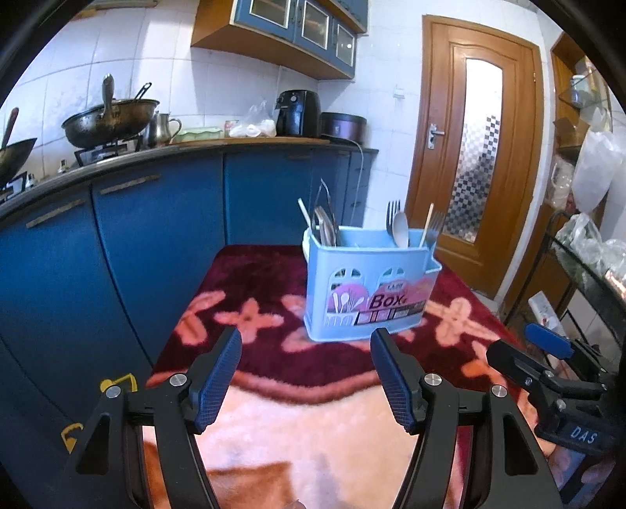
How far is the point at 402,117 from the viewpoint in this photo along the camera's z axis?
1290mm

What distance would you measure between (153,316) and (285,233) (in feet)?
2.002

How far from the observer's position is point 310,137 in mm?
1143

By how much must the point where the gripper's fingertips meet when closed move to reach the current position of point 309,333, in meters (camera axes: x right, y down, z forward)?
(0.002, 0.056, 0.201)

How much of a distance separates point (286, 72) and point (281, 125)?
547 millimetres

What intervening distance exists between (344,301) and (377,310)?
5.3 cm

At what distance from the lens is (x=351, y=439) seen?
0.627 ft

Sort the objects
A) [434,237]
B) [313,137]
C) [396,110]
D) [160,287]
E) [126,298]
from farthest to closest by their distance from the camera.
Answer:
1. [396,110]
2. [313,137]
3. [160,287]
4. [126,298]
5. [434,237]

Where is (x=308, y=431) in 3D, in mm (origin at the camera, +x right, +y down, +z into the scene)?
(1, 160, 198)

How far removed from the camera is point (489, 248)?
4.249 ft

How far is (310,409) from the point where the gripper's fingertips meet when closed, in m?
0.144

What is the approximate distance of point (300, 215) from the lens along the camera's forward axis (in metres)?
1.043

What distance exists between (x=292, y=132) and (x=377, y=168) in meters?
0.734

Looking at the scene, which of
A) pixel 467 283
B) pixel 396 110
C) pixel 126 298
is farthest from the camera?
pixel 467 283

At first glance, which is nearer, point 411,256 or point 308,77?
point 411,256

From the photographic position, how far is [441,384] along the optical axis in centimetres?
6.8

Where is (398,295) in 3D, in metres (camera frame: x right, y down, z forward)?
(0.118, 0.035, 0.300)

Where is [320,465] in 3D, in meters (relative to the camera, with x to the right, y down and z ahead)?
(0.011, 0.179, 0.165)

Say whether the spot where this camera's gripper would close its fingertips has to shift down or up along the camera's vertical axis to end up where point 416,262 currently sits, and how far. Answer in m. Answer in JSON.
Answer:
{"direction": "up", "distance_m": 0.042}

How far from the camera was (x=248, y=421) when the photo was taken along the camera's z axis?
20.1 centimetres

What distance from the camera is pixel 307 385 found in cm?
24.8

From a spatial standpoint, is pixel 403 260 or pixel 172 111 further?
pixel 172 111

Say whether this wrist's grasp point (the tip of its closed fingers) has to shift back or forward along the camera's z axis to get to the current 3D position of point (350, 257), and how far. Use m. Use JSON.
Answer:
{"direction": "forward", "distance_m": 0.133}

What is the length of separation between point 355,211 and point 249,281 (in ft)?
4.168

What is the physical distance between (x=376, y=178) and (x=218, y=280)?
4.867ft

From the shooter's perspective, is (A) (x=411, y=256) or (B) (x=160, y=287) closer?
(A) (x=411, y=256)

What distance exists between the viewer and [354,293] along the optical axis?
286mm
